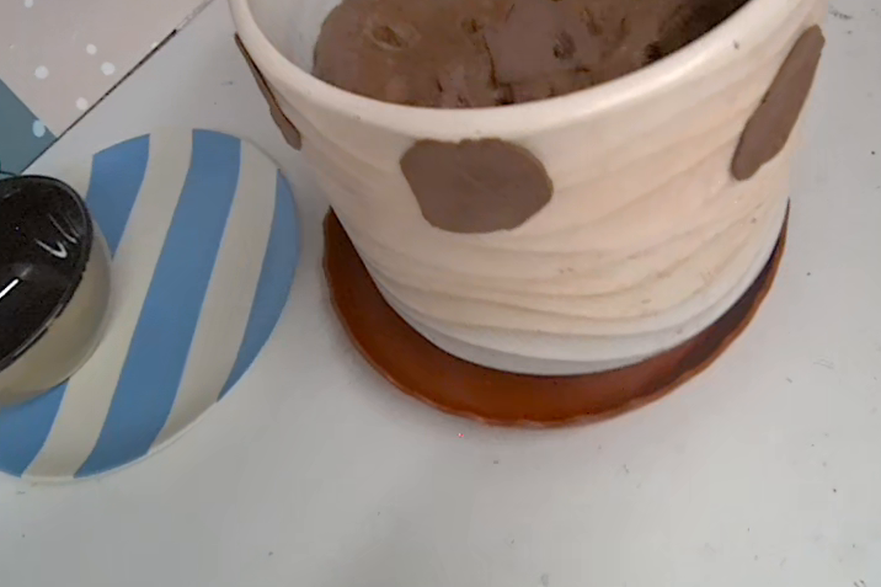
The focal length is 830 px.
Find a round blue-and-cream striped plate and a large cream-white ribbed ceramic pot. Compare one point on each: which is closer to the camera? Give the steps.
Round blue-and-cream striped plate: pixel (191, 203), depth ≈ 47.0 cm
Large cream-white ribbed ceramic pot: pixel (609, 198), depth ≈ 24.0 cm
Depths: 24.0 < 47.0
Closer: large cream-white ribbed ceramic pot
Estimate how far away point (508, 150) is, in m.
0.222
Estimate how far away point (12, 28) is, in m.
0.541
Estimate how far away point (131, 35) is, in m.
0.593
